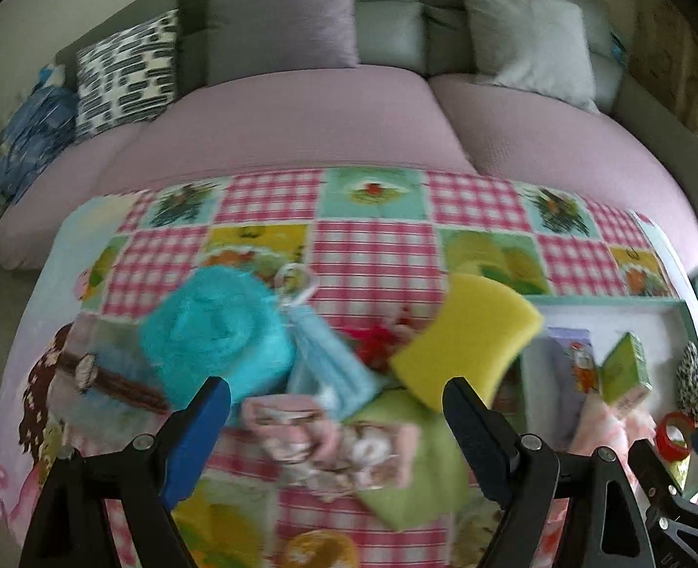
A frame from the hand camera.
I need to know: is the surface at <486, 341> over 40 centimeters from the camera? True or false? False
